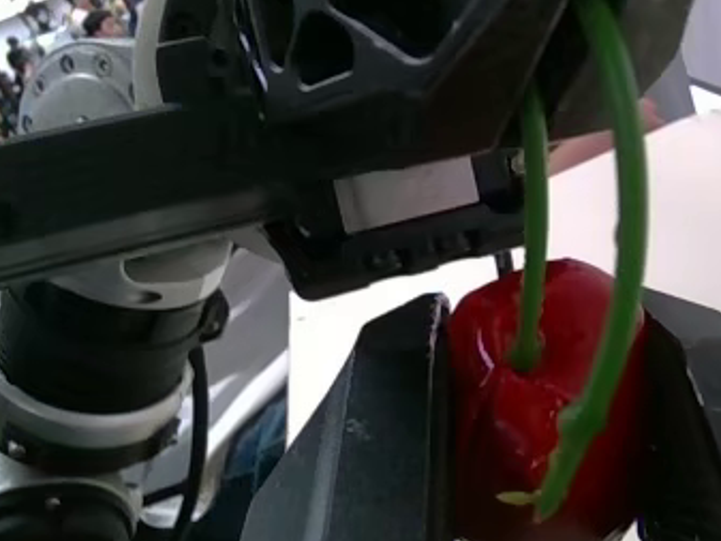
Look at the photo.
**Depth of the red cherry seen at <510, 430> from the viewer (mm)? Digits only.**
73

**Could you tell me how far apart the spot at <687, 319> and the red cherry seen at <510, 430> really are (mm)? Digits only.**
20

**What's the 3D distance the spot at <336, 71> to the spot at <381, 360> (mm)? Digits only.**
27

